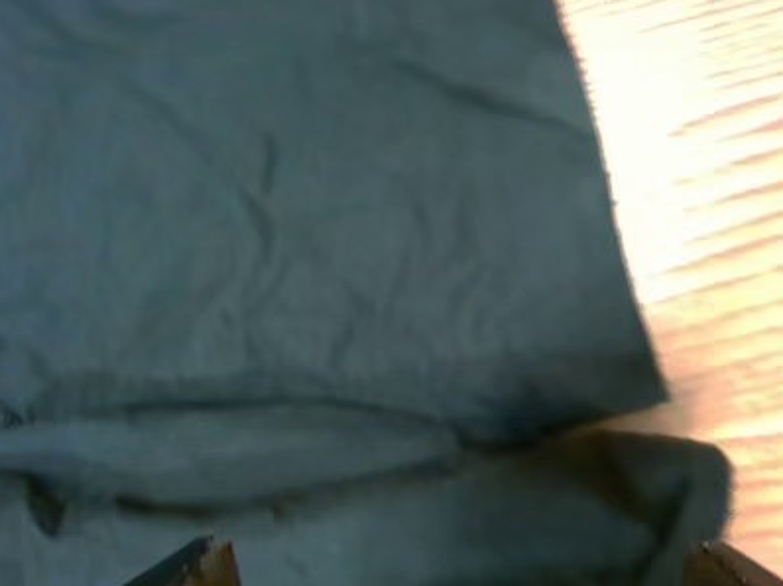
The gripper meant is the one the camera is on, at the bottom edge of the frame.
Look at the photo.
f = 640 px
Prompt: the grey garment at x=233, y=284 less than 10 cm from the end effector fingertips
(Y/N)
Response: N

